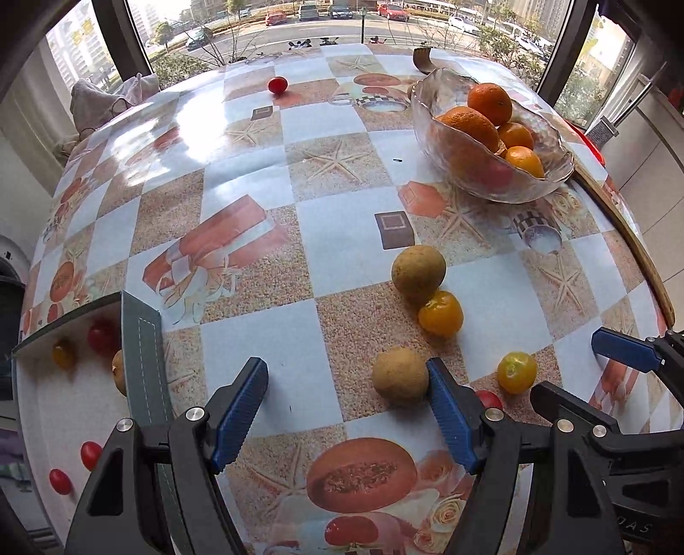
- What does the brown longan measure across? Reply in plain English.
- For the brown longan, the width is 2.5 centimeters.
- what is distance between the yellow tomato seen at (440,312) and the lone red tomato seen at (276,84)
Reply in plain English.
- Taking depth into account, the yellow tomato seen at (440,312) and the lone red tomato seen at (276,84) are 26.6 centimeters apart.
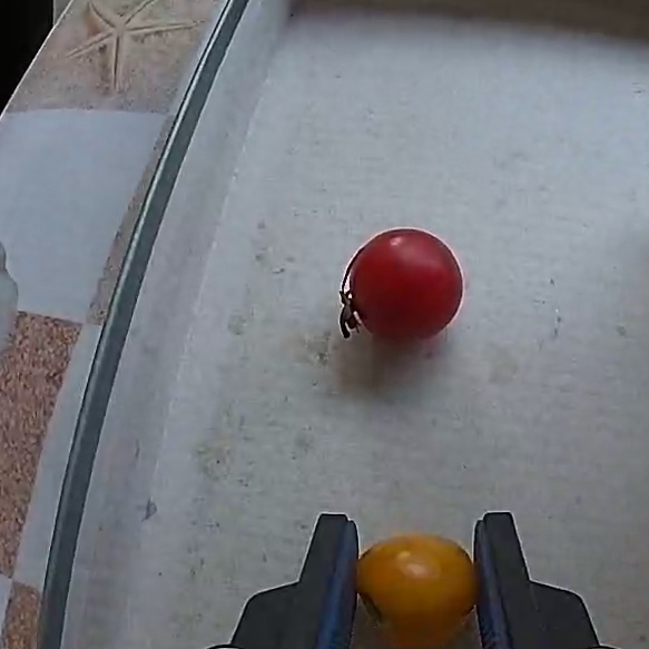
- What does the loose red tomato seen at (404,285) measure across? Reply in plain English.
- For the loose red tomato seen at (404,285), the width is 2.4 centimeters.
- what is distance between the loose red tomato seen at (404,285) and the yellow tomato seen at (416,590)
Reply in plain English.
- Taking depth into account, the loose red tomato seen at (404,285) and the yellow tomato seen at (416,590) are 5.7 centimeters apart.
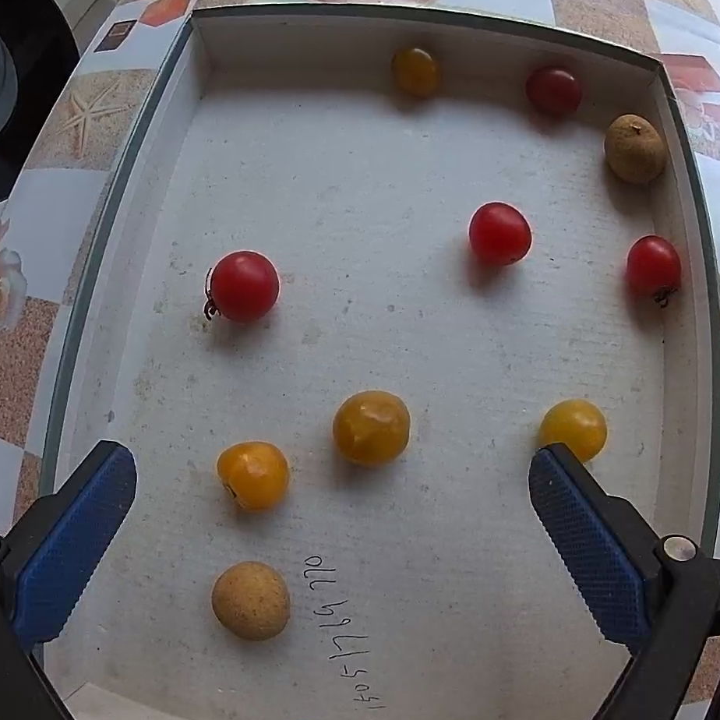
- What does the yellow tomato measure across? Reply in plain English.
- For the yellow tomato, the width is 2.3 centimeters.
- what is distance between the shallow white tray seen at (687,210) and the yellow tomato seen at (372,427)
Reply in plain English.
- Taking depth into account, the shallow white tray and the yellow tomato are 14.0 centimeters apart.
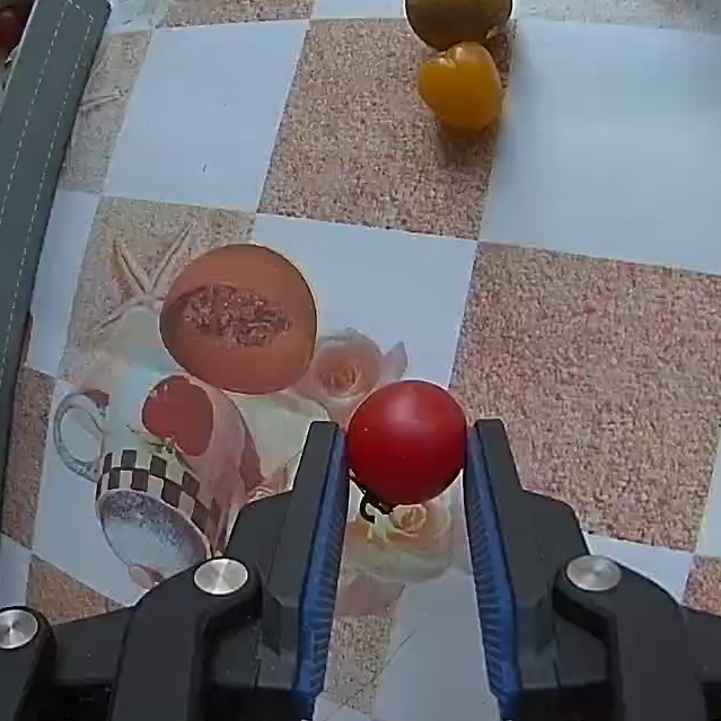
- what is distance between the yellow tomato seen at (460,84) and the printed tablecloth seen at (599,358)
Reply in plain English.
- Taking depth into account, the yellow tomato and the printed tablecloth are 7.3 centimeters apart.
